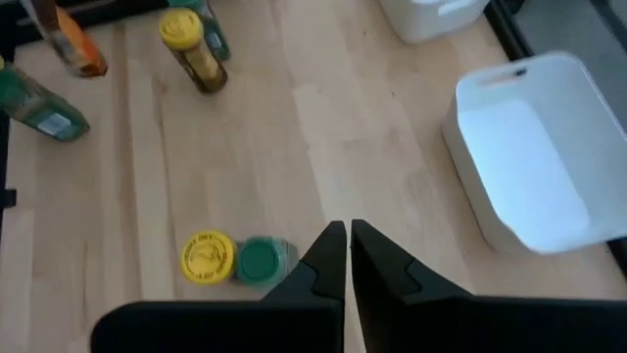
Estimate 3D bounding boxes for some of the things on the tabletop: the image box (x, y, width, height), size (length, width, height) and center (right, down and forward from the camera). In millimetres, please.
1. yellow lid spice jar: [160, 8, 68, 85]; [49, 47, 109]; [-148, -154, 410] mm

